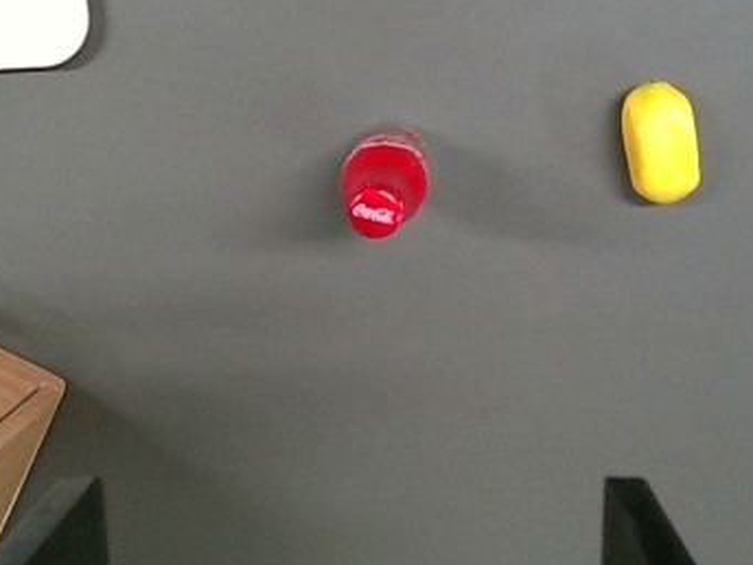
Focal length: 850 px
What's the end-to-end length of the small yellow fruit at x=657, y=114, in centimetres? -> Approx. 8.0 cm.
